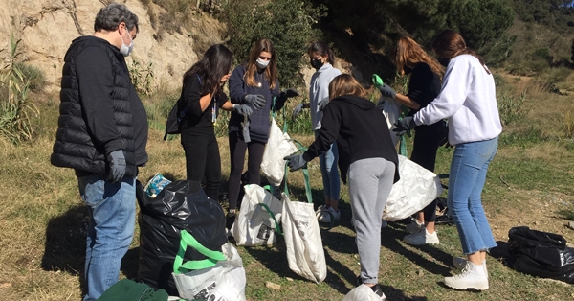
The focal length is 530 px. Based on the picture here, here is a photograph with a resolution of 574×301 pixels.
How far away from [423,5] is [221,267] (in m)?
17.5

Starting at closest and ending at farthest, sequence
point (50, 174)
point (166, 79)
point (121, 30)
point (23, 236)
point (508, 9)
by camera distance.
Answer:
1. point (121, 30)
2. point (23, 236)
3. point (50, 174)
4. point (166, 79)
5. point (508, 9)

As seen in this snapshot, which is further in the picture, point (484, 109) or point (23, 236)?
point (23, 236)

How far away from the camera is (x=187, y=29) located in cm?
1431

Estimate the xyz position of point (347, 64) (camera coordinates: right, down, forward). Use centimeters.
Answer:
(223, -315, 1958)

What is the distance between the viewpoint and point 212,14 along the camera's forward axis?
1539 centimetres

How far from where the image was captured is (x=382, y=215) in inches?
154

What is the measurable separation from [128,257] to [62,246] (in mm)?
598

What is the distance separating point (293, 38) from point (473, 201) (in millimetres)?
11533

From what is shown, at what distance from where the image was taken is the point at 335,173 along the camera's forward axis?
5.23 m

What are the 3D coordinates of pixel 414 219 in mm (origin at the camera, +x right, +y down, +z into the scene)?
(1209, 656, 5039)

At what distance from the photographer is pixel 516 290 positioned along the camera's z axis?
13.2 ft

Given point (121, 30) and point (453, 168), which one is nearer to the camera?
point (121, 30)

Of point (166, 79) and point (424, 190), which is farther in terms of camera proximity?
point (166, 79)

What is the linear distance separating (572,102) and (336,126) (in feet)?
56.4

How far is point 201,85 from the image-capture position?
167 inches

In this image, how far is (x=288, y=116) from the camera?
1061 cm

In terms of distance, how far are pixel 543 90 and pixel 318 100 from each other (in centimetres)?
1849

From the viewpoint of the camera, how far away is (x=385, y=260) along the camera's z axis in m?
4.49

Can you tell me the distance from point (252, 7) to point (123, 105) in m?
12.9

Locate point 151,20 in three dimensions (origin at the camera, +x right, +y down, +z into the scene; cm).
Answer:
(-337, -322, 1324)

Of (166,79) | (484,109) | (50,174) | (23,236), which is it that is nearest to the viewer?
(484,109)

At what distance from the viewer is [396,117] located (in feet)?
15.7
